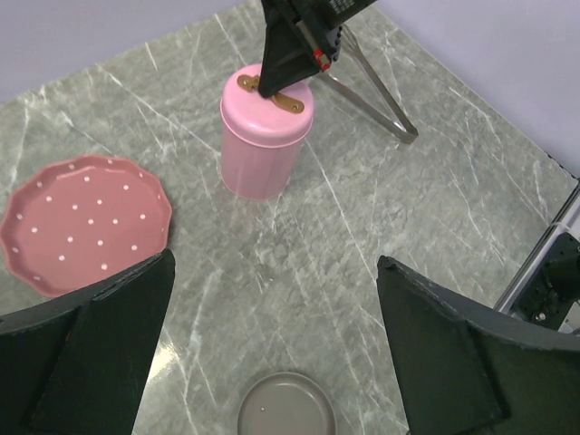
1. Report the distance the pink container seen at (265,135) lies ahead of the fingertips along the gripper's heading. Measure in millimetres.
About 231 mm along the axis.
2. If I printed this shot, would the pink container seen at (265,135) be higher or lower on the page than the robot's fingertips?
In the shot, the pink container seen at (265,135) appears higher than the robot's fingertips.
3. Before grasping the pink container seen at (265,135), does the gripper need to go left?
yep
